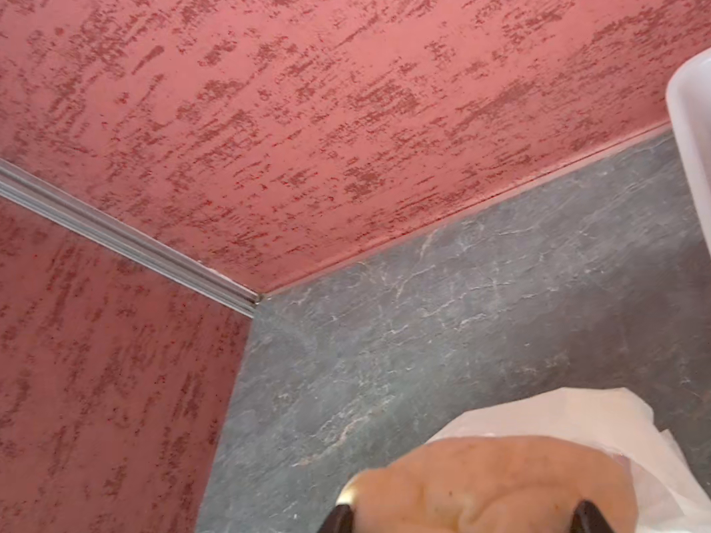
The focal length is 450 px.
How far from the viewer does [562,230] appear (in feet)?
1.688

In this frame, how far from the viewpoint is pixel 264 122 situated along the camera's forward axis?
61.8 cm

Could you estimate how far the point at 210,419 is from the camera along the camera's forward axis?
91.2cm

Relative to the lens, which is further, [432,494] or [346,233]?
[346,233]

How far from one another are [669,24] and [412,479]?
51.2 centimetres

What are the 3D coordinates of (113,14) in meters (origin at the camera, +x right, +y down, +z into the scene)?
(-0.240, -0.242, 0.538)

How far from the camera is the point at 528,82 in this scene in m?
0.488

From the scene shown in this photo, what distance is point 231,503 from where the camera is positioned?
0.736 metres

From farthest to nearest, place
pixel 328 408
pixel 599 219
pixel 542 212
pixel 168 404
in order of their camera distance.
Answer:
pixel 168 404, pixel 328 408, pixel 542 212, pixel 599 219

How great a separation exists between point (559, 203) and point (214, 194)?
52.2cm

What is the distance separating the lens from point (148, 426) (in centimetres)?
83.7

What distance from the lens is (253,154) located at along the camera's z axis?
2.204 ft

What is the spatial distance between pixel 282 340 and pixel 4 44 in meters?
0.499

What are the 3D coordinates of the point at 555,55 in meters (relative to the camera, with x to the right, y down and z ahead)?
(0.217, -0.214, 0.456)

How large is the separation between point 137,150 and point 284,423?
1.380 ft

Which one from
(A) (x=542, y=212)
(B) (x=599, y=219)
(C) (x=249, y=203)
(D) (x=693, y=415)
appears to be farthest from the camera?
(C) (x=249, y=203)

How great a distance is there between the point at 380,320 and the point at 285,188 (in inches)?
9.23

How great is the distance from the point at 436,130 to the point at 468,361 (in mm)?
276

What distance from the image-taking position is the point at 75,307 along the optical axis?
82.0 centimetres

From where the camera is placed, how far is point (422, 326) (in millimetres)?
613

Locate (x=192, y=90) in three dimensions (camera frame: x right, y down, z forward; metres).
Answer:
(-0.185, -0.196, 0.599)

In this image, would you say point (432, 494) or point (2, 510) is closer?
point (432, 494)

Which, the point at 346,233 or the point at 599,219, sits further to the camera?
the point at 346,233
